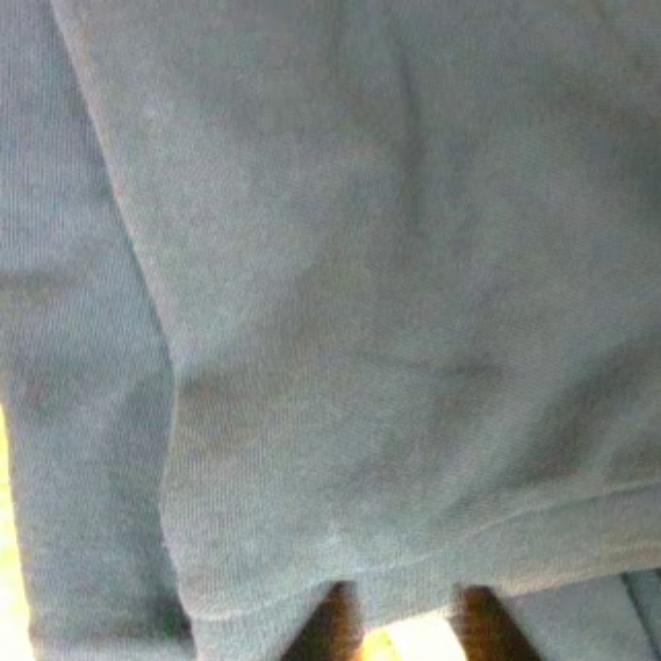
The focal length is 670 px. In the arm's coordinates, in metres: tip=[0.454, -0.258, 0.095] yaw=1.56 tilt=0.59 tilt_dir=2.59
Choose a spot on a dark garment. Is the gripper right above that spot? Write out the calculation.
Dark garment: pixel (431, 266)
Spot straight below the gripper: (324, 527)
Error right in the picture ≈ 0.027 m
Error up in the picture ≈ 0.067 m
Picture right, in the arm's axes = (cos(yaw), sin(yaw)) = (cos(1.56), sin(1.56)) = (0.011, 1.000)
Picture up, in the arm's axes = (-sin(yaw), cos(yaw)) = (-1.000, 0.011)
Move = error right × picture right + error up × picture up = 0.027 × (0.011, 1.000) + 0.067 × (-1.000, 0.011) = (-0.067, 0.028) m
New position = tip + move = (0.454, -0.258) + (-0.067, 0.028) = (0.387, -0.230) m
Distance to move = √((-0.067)² + 0.028²) = 0.073 m
Lined up (within 0.02 m)? 0.073 ≥ 0.02, so no
